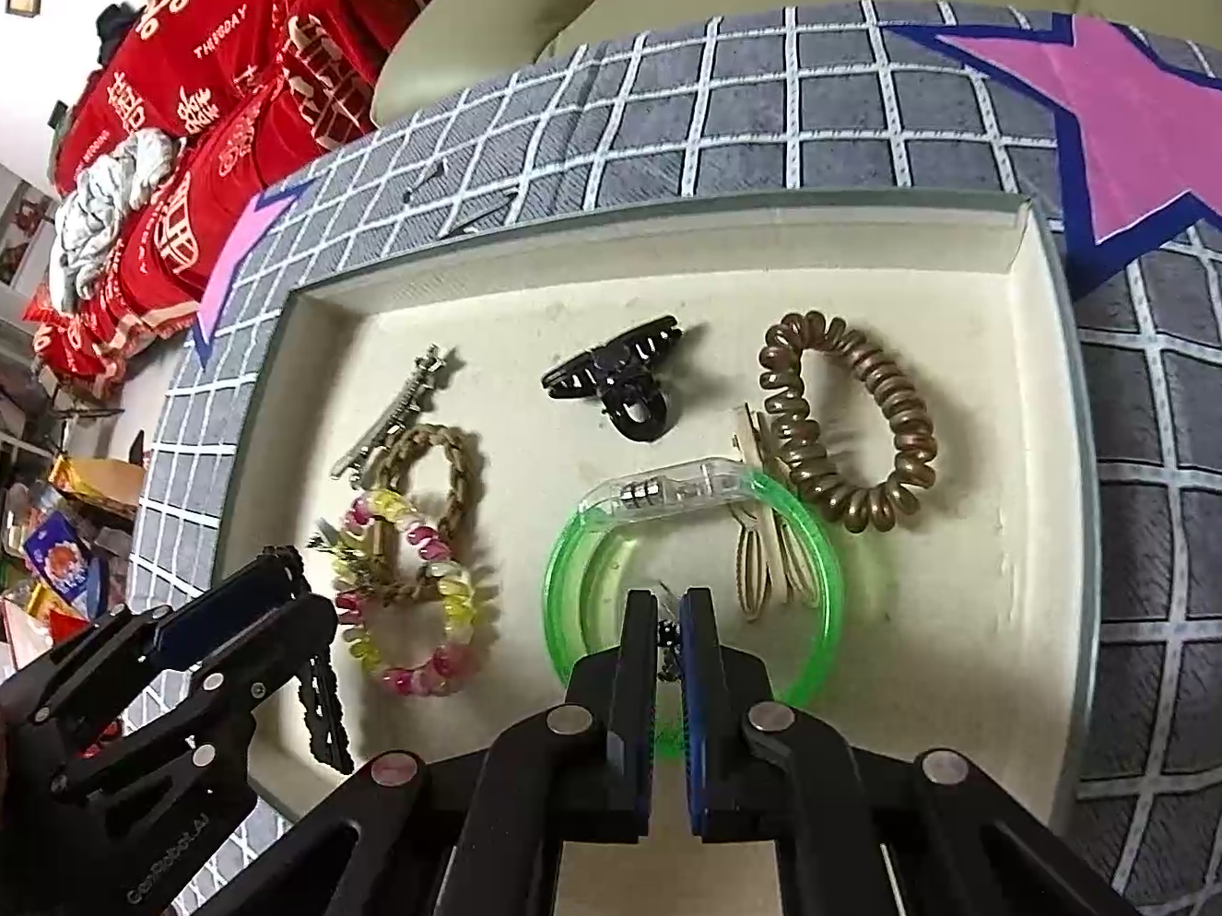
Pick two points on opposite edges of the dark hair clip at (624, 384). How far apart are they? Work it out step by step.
Real size ≈ 3.0 cm
Endpoints: (605, 344), (652, 440)
Apparent size = √((652 − 605)² + (440 − 344)²) = 107 px
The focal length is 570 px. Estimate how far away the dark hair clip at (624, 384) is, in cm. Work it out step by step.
Distance from the camera = focal length × real size ÷ apparent size = 570 × 3.0 ÷ 107 = 16.0 cm
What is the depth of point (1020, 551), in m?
0.122
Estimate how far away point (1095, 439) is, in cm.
12.2
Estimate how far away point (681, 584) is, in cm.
14.8
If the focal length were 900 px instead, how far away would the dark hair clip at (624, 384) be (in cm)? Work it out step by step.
Distance from the camera = focal length × real size ÷ apparent size = 900 × 3.0 ÷ 107 = 25.2 cm
